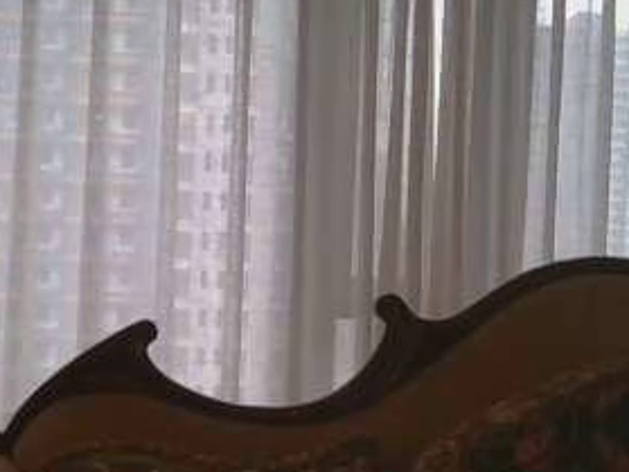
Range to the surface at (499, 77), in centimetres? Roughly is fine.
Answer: 272
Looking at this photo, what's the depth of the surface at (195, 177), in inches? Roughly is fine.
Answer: 99
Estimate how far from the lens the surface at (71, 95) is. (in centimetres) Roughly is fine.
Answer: 247
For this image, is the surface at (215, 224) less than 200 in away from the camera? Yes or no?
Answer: yes
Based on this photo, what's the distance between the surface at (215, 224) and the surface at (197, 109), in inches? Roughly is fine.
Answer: 13
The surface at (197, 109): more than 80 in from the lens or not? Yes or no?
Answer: yes
